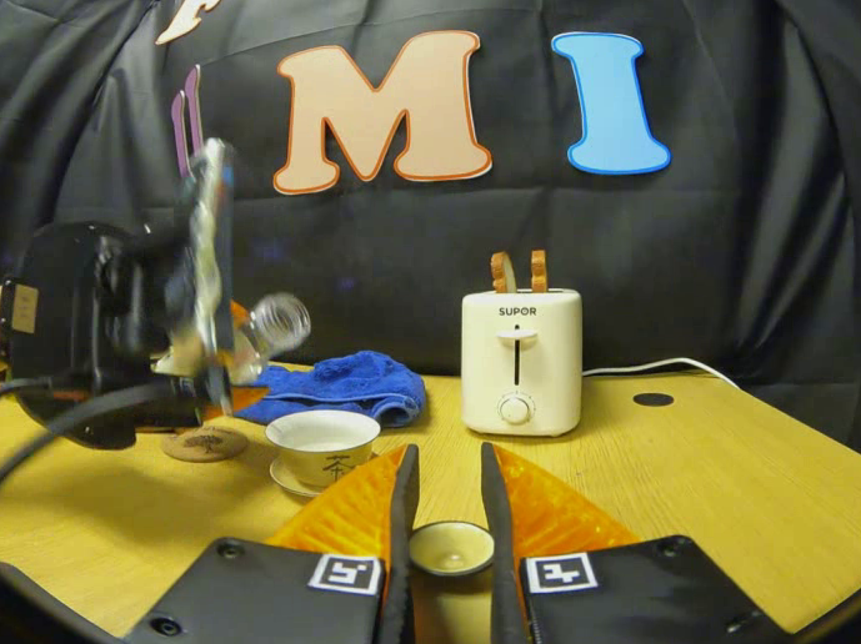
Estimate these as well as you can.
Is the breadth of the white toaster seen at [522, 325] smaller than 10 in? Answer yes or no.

yes

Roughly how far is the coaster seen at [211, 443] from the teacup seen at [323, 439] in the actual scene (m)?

0.152 m

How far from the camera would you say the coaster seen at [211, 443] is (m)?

0.322 m

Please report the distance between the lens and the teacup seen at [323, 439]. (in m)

0.292 m

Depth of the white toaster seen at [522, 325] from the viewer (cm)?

38.0 cm

